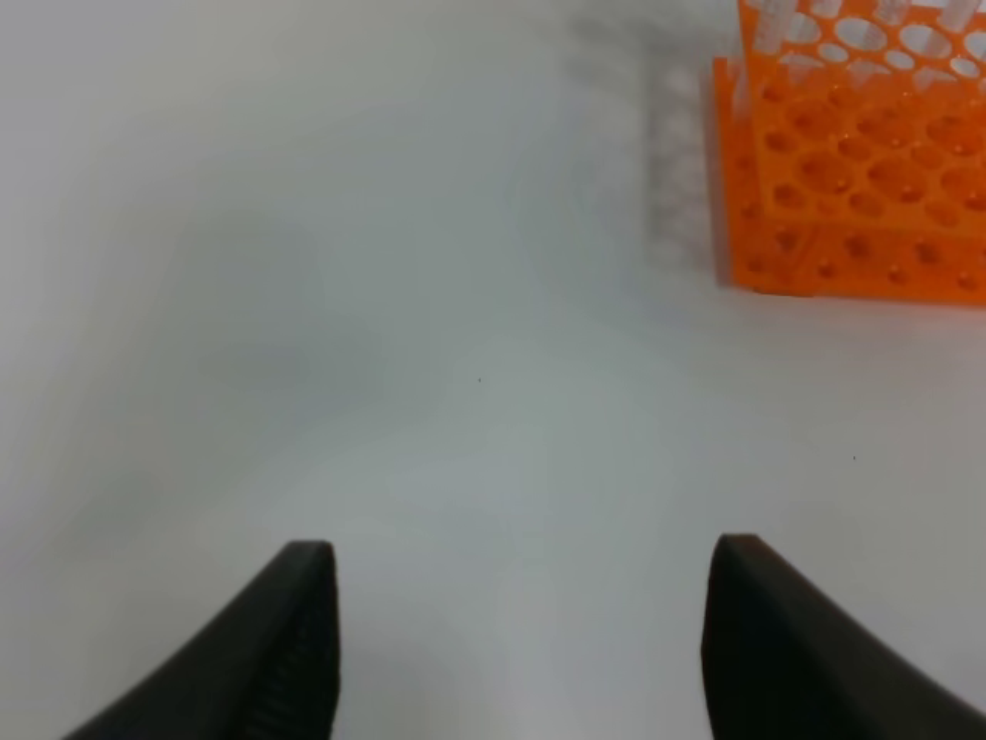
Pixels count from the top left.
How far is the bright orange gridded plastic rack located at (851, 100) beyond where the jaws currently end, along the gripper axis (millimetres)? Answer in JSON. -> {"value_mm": 391}
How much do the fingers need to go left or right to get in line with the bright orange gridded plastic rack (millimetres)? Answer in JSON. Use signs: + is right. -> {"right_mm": 177}
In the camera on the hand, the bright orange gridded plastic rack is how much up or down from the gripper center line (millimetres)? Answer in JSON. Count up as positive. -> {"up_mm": 16}
